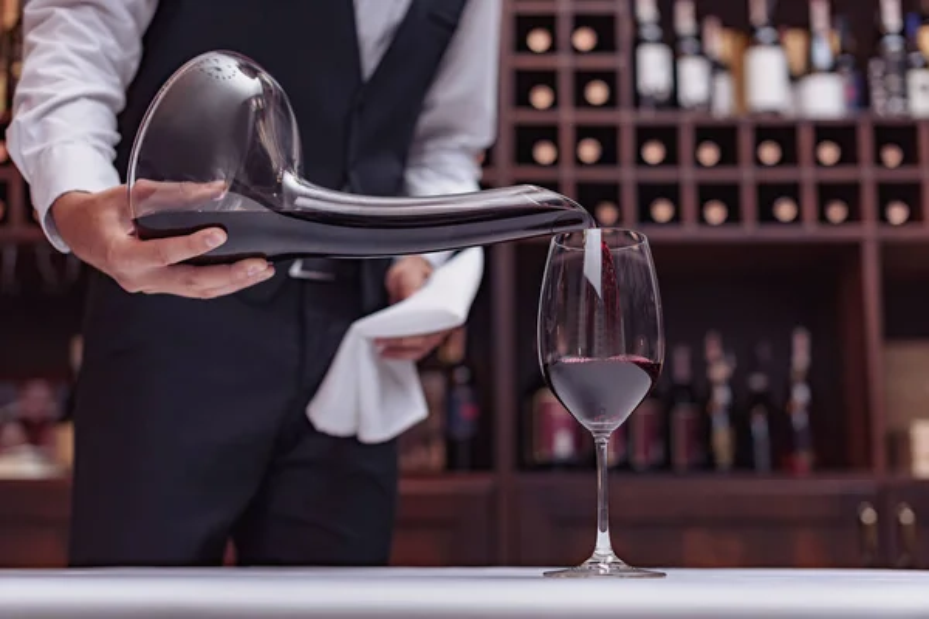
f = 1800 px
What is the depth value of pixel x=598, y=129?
313.6cm
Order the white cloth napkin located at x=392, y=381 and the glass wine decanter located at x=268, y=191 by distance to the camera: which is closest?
the glass wine decanter
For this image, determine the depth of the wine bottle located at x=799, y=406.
329.2cm
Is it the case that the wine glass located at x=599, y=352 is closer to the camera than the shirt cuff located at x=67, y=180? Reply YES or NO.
YES
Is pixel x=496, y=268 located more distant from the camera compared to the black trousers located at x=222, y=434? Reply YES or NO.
YES
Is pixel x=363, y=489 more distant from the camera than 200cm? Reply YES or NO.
NO
